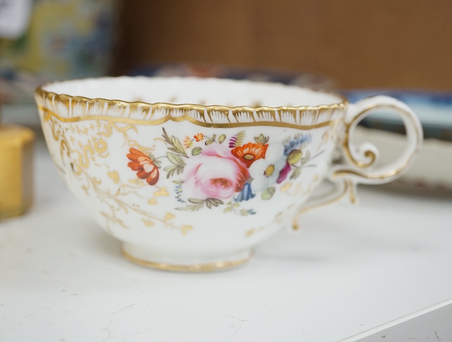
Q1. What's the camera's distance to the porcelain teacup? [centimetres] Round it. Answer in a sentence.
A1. Seen from the camera, the porcelain teacup lies at a depth of 22 cm.

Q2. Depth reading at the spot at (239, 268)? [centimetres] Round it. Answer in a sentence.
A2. Measured from the camera, the spot at (239, 268) is 25 cm away.

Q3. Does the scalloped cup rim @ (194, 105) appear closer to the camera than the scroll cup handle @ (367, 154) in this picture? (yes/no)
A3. yes

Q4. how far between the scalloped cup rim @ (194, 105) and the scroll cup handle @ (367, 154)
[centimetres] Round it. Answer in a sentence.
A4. A straight line from the scalloped cup rim @ (194, 105) to the scroll cup handle @ (367, 154) would be 7 cm long.

